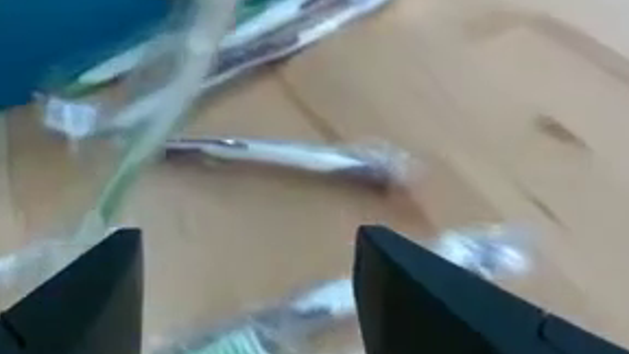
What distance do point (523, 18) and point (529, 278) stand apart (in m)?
0.151

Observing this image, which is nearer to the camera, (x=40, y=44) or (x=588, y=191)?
(x=588, y=191)

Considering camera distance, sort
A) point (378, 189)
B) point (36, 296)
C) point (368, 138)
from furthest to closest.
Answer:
point (368, 138) → point (378, 189) → point (36, 296)

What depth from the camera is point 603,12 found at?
1.105 feet

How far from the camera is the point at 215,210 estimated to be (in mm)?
290

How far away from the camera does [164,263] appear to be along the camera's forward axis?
0.894 feet

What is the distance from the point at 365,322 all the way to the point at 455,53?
0.250m

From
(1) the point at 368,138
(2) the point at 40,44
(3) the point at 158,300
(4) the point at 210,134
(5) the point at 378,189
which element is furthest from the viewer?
(2) the point at 40,44

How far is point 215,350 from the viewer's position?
0.229 m

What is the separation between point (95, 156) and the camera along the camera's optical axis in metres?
0.333

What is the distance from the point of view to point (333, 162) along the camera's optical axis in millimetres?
288

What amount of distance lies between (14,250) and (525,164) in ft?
0.689

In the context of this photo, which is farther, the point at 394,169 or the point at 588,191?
the point at 394,169

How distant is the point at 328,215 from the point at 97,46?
0.603ft

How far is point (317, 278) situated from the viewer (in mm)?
255

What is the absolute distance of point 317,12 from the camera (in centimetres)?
37.6

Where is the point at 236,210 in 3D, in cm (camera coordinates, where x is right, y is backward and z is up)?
(-3.2, -28.8, -1.4)

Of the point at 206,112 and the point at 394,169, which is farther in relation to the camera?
the point at 206,112

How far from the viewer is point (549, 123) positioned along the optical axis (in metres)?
0.291

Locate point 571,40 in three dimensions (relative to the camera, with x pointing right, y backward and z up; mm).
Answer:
(109, -326, 59)

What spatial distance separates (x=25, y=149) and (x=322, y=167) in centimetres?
16.3

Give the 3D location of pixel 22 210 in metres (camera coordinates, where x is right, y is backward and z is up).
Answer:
(-0.135, -0.314, -0.016)

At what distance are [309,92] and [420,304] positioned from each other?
0.256 metres
